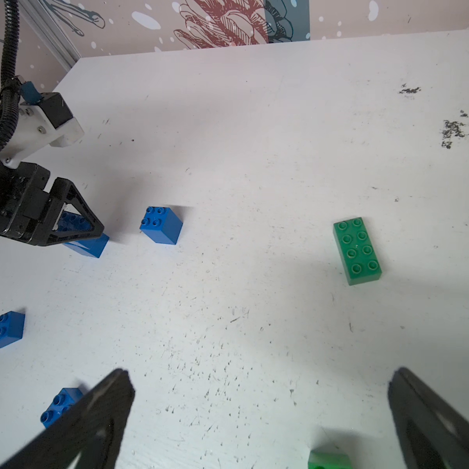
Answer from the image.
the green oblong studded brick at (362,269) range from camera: 0.268 meters
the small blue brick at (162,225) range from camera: 0.325 meters
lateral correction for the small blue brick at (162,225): Left
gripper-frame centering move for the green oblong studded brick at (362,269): Right by 0.102 meters; down by 0.064 meters
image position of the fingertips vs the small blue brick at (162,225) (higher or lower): Lower
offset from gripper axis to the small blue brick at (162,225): Left by 0.124 meters; down by 0.051 meters
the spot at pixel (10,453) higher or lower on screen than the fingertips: Lower
